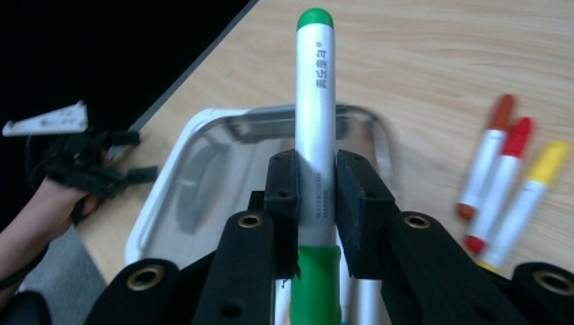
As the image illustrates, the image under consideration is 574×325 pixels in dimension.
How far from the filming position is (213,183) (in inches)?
14.71

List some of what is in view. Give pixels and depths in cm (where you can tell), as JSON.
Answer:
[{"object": "counter", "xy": [433, 61], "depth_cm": 35.2}, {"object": "green marker", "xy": [314, 102], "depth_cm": 10.2}, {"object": "yellow marker", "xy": [521, 213], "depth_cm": 23.4}, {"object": "box", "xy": [203, 168]}]

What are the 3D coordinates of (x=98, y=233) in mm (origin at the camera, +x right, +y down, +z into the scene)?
(-270, 102, 418)

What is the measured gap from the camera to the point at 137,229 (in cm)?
39.0

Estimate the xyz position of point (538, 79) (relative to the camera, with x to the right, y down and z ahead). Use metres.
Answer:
(0.254, -0.084, 0.295)

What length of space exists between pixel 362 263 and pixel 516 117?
29.9 cm

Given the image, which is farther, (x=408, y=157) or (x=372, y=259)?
(x=408, y=157)

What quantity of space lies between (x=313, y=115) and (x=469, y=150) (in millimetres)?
251

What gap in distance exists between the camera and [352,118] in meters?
0.202

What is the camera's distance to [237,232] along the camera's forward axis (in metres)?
0.067

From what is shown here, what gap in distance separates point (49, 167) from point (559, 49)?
58.5 centimetres

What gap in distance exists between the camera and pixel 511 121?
10.99 inches

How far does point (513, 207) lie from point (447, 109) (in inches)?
4.83

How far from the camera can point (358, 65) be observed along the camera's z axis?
0.392m

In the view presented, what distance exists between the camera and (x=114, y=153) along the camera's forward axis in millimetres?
464

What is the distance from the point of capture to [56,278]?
1352mm

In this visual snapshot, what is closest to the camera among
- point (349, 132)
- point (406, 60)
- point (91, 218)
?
point (349, 132)

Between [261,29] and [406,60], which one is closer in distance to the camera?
[406,60]
